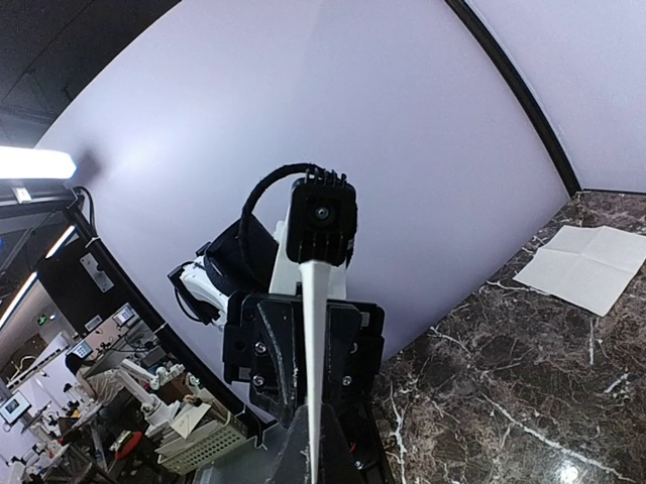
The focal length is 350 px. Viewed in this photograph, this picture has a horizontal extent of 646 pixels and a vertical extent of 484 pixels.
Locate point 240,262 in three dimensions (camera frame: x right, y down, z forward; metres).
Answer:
(-0.061, 0.016, 0.284)

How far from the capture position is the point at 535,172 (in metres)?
0.725

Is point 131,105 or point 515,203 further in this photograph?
point 515,203

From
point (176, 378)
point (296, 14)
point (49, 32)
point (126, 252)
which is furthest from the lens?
point (49, 32)

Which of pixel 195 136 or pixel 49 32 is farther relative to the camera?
pixel 49 32

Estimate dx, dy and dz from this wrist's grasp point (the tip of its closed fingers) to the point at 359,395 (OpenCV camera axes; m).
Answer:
(0.030, 0.047, 0.115)

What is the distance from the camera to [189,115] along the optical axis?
66.3cm

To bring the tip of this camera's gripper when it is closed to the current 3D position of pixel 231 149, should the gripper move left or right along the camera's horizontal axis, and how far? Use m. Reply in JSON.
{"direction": "left", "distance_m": 0.169}

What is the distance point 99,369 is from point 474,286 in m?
1.106

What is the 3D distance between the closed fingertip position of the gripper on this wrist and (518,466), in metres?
0.392

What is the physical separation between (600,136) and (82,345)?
15.164ft

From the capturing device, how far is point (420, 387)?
1.860 ft

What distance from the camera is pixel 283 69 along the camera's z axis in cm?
66.0

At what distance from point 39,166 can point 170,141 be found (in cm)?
28.2

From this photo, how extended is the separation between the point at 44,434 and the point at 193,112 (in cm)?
307.9

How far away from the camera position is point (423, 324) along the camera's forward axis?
75.9 centimetres

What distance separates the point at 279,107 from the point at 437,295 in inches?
21.21

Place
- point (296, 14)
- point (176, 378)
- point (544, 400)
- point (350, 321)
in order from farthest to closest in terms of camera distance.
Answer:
point (176, 378) → point (296, 14) → point (544, 400) → point (350, 321)

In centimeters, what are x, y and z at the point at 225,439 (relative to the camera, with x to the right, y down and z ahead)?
(-22.1, 49.2, 75.4)

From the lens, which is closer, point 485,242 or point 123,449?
point 485,242

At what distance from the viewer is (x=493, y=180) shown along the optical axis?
721 millimetres

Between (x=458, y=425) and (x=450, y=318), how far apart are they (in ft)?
0.938

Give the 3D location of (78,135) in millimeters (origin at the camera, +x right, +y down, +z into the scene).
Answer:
(-546, -249, 649)

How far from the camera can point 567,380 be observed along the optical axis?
35.3 cm

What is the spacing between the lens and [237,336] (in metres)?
0.215

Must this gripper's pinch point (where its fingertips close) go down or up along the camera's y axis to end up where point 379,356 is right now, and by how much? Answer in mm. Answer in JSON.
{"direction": "down", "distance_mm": 25}

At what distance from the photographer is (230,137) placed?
2.218 ft
